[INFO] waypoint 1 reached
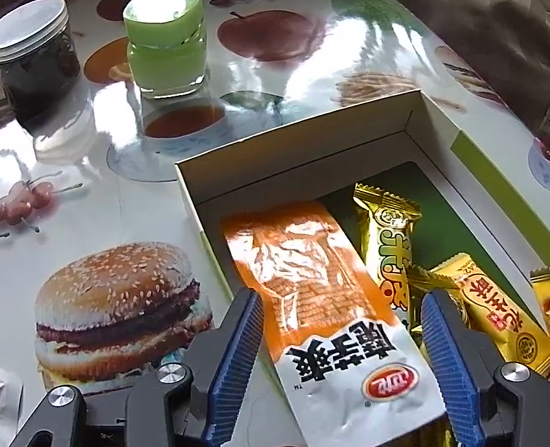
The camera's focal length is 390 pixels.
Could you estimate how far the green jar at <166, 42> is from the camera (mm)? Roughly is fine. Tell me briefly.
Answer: Looks like 211 millimeters.
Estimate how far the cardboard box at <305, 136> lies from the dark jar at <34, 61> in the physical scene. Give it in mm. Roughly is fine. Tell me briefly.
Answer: Around 202 millimeters, point to point.
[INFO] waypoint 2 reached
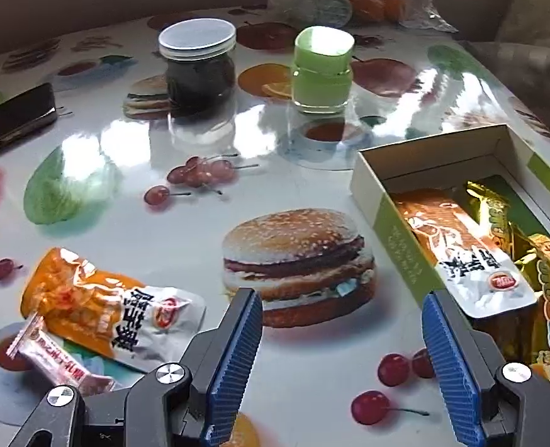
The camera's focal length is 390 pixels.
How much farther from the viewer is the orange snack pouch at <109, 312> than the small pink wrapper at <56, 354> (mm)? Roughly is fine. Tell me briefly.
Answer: by 27 millimeters
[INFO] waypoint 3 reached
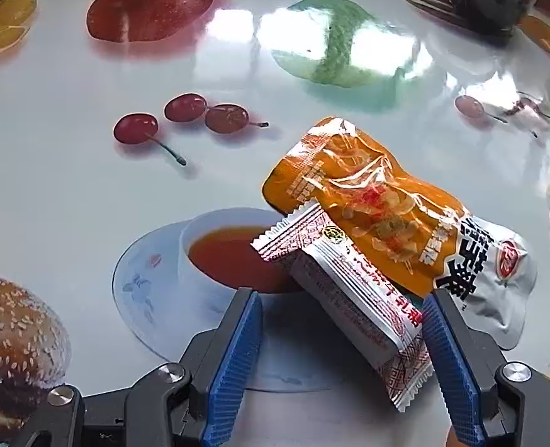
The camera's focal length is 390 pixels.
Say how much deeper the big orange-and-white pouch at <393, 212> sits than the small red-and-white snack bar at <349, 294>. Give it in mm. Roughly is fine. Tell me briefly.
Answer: By about 29 millimeters.
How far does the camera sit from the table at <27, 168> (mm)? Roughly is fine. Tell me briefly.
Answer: 150 millimeters from the camera.
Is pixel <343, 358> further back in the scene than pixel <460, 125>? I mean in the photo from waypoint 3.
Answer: no
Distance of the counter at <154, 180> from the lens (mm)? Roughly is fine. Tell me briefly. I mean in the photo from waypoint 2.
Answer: Around 280 millimeters.
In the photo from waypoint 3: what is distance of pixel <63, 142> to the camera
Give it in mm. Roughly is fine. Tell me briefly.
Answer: Pixel <63, 142> sits about 158 millimeters away.
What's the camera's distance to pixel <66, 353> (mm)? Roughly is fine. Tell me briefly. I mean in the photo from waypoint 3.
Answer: Pixel <66, 353> sits about 120 millimeters away.
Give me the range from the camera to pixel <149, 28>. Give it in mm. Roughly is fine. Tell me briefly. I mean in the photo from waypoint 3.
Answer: 196 millimeters.
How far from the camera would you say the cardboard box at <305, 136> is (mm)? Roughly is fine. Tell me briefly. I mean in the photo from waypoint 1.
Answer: That's 198 millimeters.
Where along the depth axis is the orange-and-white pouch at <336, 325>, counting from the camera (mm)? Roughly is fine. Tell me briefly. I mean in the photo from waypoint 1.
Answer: I'd estimate 141 millimeters.
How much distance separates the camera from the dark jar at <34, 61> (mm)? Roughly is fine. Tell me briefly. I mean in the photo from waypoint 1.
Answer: It's roughly 219 millimeters from the lens.
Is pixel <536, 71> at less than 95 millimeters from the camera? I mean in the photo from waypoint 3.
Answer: no
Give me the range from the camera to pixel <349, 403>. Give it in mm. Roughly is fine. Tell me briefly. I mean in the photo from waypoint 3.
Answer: Roughly 121 millimeters from the viewpoint.
